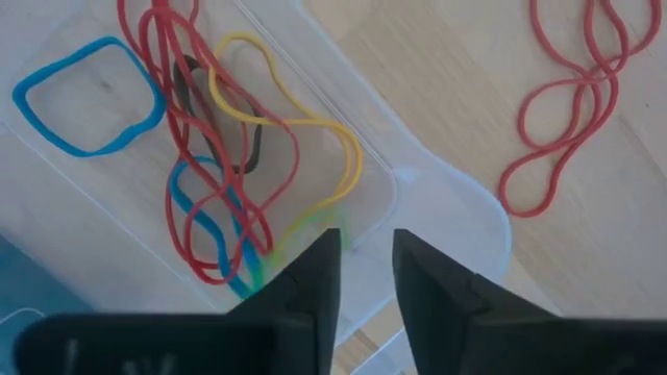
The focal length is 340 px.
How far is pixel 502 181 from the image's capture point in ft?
0.600

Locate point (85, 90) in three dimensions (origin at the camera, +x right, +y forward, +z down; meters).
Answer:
(-0.114, 0.155, -0.045)

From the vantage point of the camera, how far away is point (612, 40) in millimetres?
174

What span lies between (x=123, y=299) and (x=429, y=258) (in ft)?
0.549

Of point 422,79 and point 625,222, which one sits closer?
point 422,79

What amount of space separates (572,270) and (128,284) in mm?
247

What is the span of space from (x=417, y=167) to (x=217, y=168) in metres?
0.100

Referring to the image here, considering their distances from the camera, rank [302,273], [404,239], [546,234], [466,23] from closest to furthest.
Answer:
[302,273], [404,239], [466,23], [546,234]

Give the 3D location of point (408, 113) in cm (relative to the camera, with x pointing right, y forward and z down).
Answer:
(3.8, 17.2, -3.8)

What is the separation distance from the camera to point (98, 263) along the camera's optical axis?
170 millimetres

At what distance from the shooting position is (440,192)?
181 mm

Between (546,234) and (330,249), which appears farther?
(546,234)

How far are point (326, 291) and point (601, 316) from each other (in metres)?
0.222

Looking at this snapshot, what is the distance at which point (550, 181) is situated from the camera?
18.6cm

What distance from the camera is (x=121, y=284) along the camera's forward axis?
0.568ft

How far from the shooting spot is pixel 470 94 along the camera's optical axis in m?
0.173

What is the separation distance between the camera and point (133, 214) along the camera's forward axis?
0.167 meters
